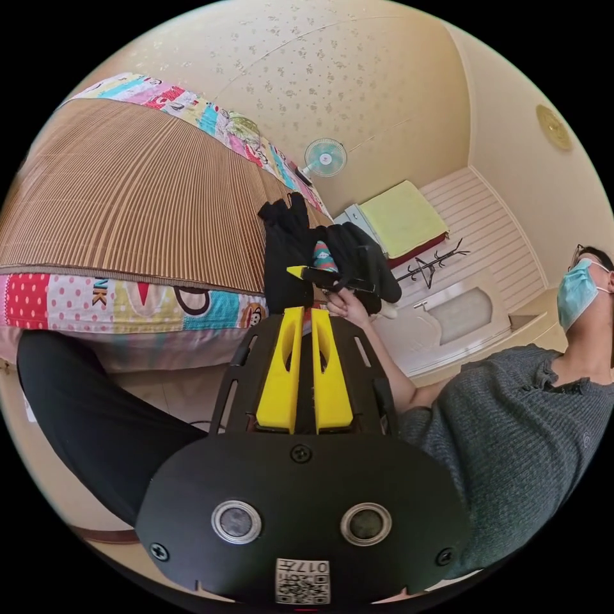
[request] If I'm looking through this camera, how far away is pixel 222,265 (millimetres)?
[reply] 507 millimeters
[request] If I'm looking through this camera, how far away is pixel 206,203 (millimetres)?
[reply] 536 millimeters
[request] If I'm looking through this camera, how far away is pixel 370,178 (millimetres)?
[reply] 2603 millimeters
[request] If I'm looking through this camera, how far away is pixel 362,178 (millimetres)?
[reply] 2559 millimeters
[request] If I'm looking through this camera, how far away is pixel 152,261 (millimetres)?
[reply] 319 millimeters
